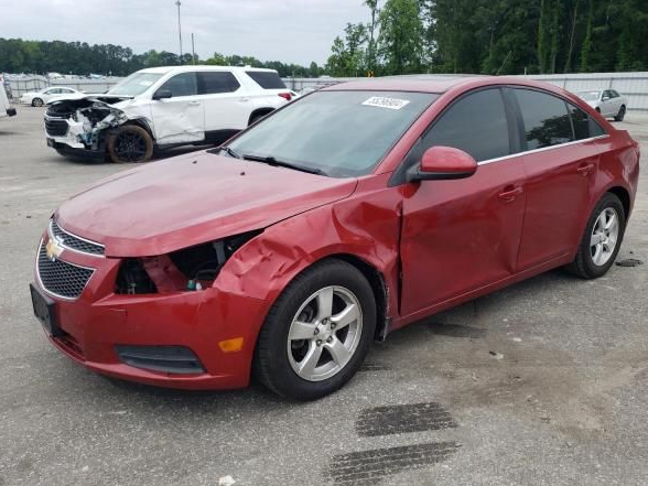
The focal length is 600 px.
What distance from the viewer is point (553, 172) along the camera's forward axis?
4109 mm

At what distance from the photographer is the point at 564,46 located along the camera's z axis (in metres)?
68.5

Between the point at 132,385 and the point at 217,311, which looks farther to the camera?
the point at 132,385

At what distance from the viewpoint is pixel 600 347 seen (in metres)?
3.69

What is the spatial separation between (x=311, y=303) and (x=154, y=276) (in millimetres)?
759

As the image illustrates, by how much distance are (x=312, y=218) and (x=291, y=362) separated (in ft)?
2.30

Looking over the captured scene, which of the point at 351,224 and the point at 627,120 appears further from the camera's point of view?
the point at 627,120

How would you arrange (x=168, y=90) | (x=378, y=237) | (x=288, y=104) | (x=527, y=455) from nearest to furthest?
(x=527, y=455) → (x=378, y=237) → (x=288, y=104) → (x=168, y=90)

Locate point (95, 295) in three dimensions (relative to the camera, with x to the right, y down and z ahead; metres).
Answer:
(-1.03, 0.24, 2.69)

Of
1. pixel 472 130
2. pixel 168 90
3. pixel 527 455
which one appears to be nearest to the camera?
pixel 527 455

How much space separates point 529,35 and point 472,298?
76.4m

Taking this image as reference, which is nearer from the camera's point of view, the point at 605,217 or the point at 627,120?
the point at 605,217

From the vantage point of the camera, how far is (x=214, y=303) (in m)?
2.65

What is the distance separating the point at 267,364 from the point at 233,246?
1.90 feet

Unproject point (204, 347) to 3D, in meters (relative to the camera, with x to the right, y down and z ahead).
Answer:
(-0.54, 0.47, 2.69)

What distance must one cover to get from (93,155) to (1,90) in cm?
748

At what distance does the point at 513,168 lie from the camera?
3.85 m

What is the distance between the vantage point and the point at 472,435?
2.77m

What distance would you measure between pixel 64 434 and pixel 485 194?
263cm

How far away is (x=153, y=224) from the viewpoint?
2798 mm

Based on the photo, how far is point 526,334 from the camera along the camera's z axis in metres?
3.88

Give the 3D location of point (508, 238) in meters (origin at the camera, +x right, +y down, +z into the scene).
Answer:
(1.20, -0.03, 3.85)

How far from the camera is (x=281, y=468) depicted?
253 centimetres
